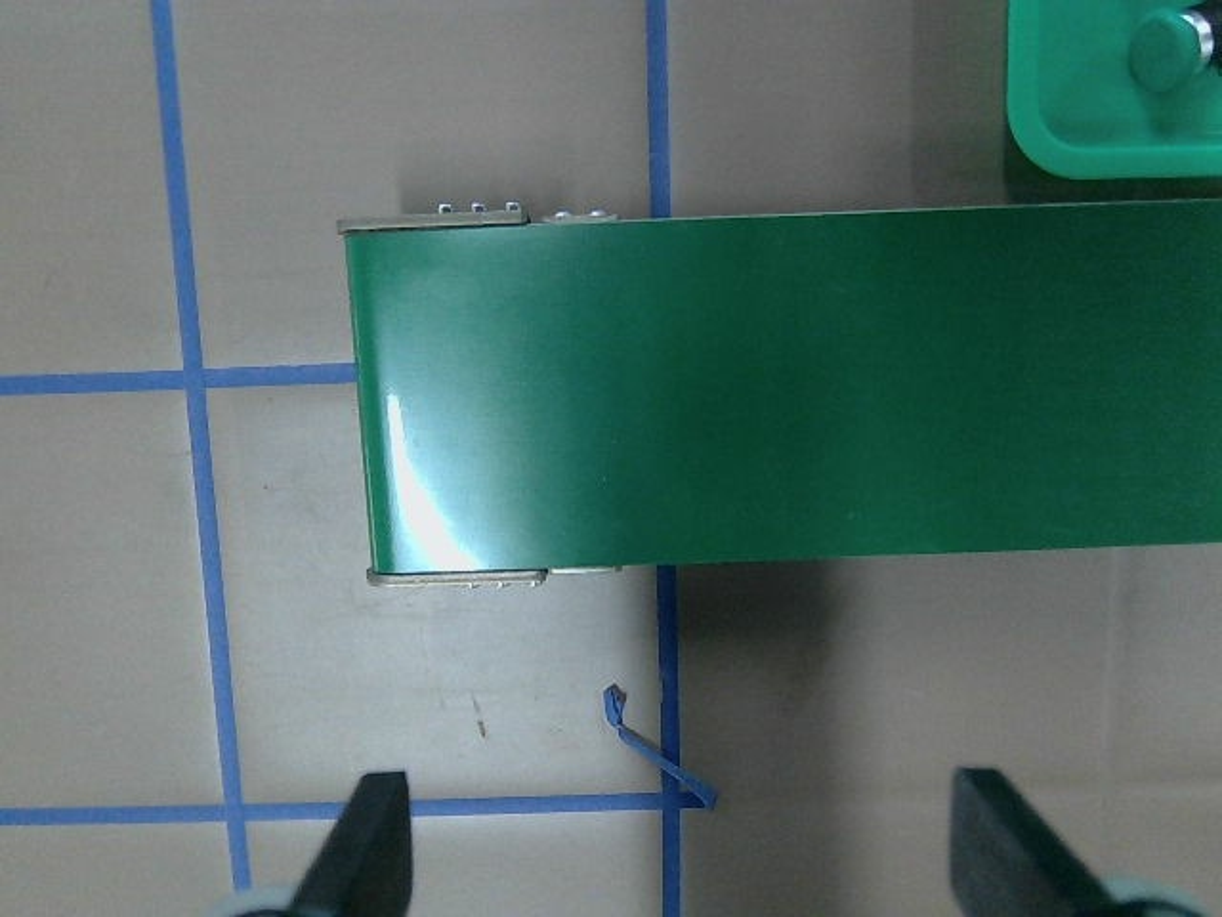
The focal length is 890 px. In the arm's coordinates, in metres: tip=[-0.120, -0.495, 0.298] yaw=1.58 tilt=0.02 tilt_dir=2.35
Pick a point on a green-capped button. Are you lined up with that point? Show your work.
Green-capped button: pixel (1165, 52)
Where the gripper would land: (642, 538)
Error right in the image ≈ 0.250 m
Error up in the image ≈ 0.215 m
Image right, in the arm's axes = (cos(yaw), sin(yaw)) = (cos(1.58), sin(1.58)) = (-0.009, 1.000)
Image up, in the arm's axes = (-sin(yaw), cos(yaw)) = (-1.000, -0.009)
Move = error right × image right + error up × image up = 0.250 × (-0.009, 1.000) + 0.215 × (-1.000, -0.009) = (-0.217, 0.248) m
New position = tip + move = (-0.120, -0.495) + (-0.217, 0.248) = (-0.337, -0.247) m
Distance to move = √((-0.217)² + 0.248²) = 0.330 m
Lined up (within 0.02 m)? 0.330 ≥ 0.02, so no
